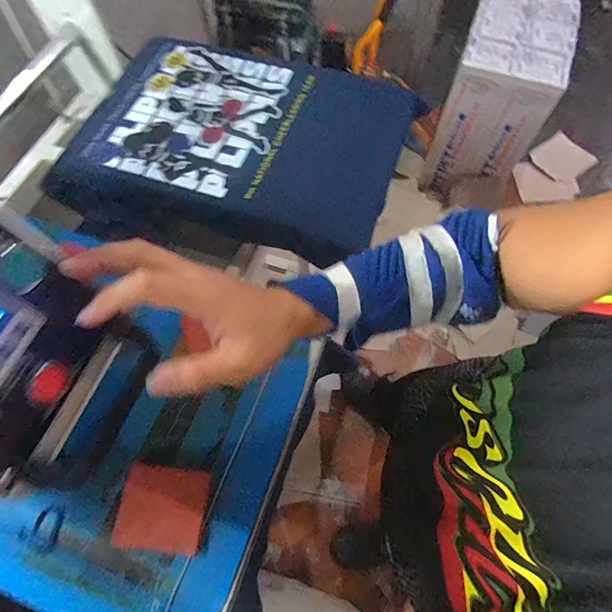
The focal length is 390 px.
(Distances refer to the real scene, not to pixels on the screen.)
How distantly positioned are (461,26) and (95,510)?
2.42 meters

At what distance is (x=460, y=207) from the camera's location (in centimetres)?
168.0

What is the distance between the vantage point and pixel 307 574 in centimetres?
122.5

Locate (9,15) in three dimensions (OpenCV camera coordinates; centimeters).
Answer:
(-62.0, -60.7, 81.6)

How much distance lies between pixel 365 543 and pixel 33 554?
107.8 centimetres

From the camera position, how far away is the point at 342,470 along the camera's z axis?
133.9cm

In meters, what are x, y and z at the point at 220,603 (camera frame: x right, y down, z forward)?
(-0.088, 0.304, 0.399)

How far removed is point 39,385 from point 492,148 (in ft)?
5.29

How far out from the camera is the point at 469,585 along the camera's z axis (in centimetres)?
28.7

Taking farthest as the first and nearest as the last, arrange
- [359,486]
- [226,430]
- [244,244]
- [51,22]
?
[359,486] → [51,22] → [244,244] → [226,430]

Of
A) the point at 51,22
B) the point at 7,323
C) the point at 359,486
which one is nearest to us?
the point at 7,323

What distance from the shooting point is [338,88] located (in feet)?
2.54

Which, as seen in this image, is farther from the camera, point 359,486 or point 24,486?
point 359,486

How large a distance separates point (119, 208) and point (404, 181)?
131.2cm

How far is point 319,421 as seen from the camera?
1388 millimetres

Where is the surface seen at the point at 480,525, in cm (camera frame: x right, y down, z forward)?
(12.3, 15.4, 27.5)

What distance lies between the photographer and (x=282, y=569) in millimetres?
1222

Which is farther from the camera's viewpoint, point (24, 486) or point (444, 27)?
point (444, 27)

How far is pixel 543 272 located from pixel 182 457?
0.41 meters

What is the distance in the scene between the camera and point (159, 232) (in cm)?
74.3

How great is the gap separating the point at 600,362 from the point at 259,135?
70.1 centimetres

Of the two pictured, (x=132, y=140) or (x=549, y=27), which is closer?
(x=132, y=140)

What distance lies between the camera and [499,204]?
163.9 cm
